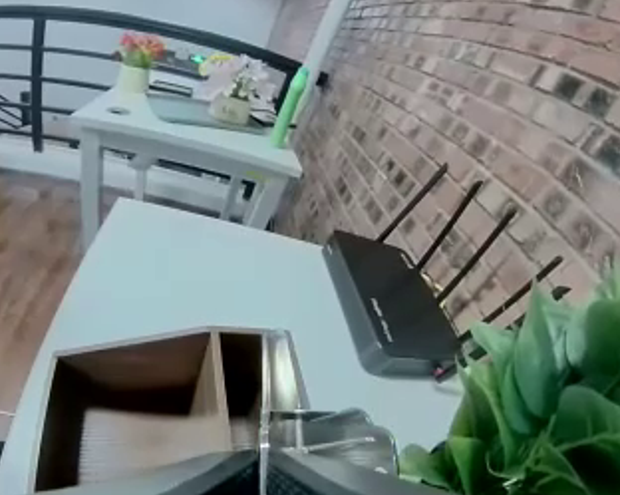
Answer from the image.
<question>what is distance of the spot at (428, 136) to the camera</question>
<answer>74.0 cm</answer>
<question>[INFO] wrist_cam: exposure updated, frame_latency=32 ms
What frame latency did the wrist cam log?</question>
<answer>32 ms</answer>
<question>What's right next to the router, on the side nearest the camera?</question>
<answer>a green leafy plant</answer>
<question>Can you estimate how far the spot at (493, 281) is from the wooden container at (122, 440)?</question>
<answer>56.7 cm</answer>
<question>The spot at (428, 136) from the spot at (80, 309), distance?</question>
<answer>79.9 cm</answer>
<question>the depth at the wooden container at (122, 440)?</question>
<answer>17.0 cm</answer>
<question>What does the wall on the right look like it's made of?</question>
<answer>brick</answer>
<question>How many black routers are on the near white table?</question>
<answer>There is one black router.</answer>
